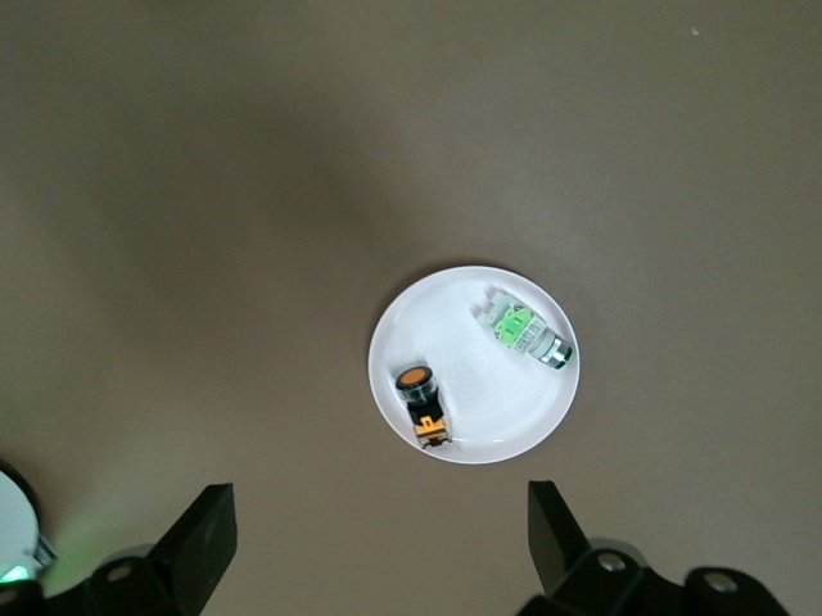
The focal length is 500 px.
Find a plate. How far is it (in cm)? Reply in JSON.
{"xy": [506, 401], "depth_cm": 45.6}
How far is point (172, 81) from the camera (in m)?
0.412
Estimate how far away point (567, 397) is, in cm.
44.0
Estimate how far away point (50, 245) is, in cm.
45.3
